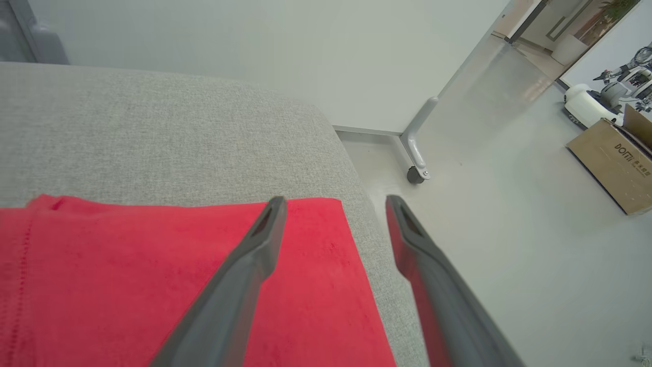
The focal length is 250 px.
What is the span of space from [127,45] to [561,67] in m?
4.486

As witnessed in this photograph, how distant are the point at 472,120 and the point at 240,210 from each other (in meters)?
1.619

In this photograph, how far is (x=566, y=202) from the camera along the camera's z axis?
4.085ft

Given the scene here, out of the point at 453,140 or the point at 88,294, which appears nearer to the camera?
the point at 88,294

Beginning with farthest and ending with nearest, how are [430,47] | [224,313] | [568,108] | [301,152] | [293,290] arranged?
[568,108], [430,47], [301,152], [293,290], [224,313]

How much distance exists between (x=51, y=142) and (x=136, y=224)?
12.0 centimetres

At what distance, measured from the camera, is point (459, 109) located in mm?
1493

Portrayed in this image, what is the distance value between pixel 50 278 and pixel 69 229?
0.085 feet

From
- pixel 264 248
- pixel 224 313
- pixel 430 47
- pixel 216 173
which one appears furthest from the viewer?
pixel 430 47

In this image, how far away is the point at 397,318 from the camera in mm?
214

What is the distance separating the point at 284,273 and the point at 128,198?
128 mm

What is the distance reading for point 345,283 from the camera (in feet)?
0.605

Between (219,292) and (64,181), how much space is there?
0.192 metres

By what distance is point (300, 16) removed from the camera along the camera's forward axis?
0.532 metres

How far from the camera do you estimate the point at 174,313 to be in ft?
0.425

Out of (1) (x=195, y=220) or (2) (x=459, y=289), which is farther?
(1) (x=195, y=220)

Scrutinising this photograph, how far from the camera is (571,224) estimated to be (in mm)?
1140

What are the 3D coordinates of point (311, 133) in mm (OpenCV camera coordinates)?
(-18, -62, 321)

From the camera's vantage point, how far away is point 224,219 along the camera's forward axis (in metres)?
0.175

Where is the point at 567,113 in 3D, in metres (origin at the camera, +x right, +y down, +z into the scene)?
(2.229, -0.631, 2.220)

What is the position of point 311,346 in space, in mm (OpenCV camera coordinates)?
(-8, 98, 148)

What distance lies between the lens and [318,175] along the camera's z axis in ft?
0.903

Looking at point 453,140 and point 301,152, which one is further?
point 453,140
